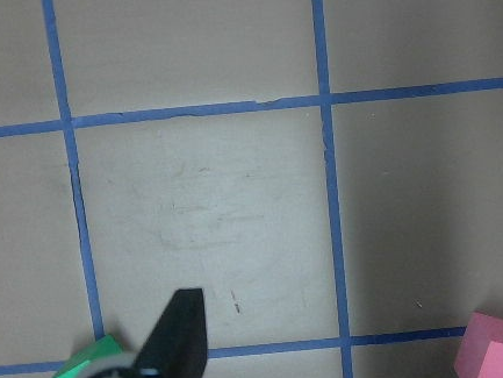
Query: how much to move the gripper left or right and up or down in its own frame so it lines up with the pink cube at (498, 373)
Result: To center the pink cube at (498, 373) on the tool axis, the gripper moves 13.4 cm to the right and 21.2 cm down.
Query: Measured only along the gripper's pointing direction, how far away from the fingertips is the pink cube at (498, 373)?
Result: About 29.2 cm.
